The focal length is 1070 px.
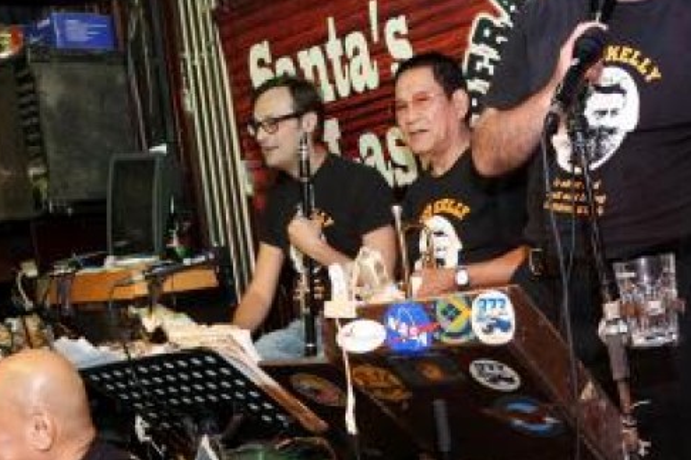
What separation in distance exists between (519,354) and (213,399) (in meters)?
1.56

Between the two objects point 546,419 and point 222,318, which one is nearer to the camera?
point 546,419

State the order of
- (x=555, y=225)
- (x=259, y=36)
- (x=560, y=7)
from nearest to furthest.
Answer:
(x=555, y=225), (x=560, y=7), (x=259, y=36)

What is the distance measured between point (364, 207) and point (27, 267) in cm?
292

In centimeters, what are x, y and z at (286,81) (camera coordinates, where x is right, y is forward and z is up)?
(-27, 523, 70)

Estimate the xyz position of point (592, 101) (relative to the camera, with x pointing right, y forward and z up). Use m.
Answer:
(0.78, 3.37, 0.41)

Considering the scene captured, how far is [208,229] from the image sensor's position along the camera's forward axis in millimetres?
6727

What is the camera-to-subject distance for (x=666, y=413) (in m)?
3.07

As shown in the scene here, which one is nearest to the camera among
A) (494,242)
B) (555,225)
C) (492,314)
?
(492,314)

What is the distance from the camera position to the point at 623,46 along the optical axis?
3.36 m

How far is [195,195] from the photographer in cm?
683

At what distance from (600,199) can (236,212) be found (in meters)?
3.58

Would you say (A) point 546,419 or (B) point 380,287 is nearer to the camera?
(A) point 546,419

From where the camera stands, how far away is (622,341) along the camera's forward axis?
2.50 meters

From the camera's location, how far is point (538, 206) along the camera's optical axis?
3470mm

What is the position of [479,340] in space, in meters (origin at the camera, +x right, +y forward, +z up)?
(0.30, 2.37, -0.25)

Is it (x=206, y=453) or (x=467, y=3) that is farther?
(x=467, y=3)

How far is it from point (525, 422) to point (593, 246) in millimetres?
466

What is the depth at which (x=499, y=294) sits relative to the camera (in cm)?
233

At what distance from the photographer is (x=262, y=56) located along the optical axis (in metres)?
6.13

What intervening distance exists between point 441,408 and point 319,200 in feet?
8.11

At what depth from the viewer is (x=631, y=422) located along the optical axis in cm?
252

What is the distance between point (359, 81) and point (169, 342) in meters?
2.03
